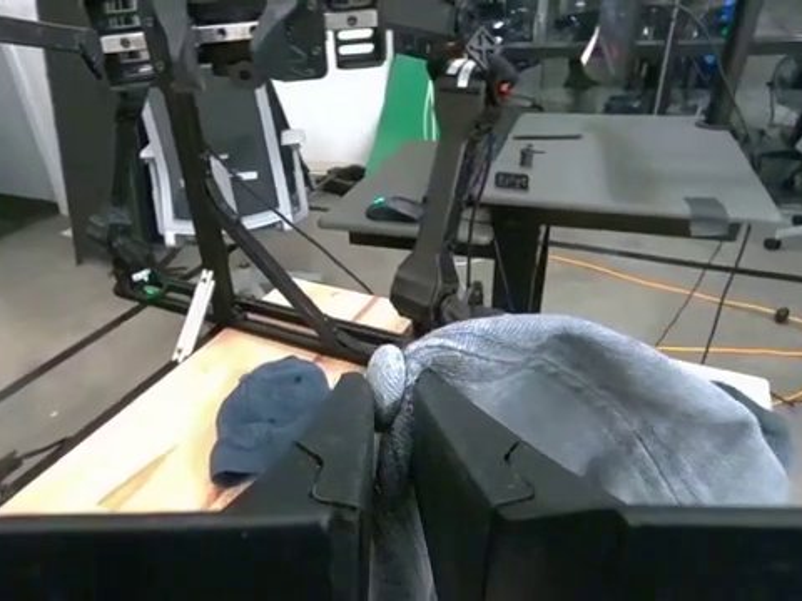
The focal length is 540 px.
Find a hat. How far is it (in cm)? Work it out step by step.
Pixel: (273, 403)
Endpoints: (212, 481), (308, 361)
Apparent span = sqrt((308 - 212)^2 + (481 - 361)^2) = 154 px
Real span: about 20.1 cm
Depth = focal length * real span / apparent span = 540 * 20.1 / 154 = 70.5 cm
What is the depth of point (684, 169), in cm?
101.9
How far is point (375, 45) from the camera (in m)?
0.357
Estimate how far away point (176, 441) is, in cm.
70.7
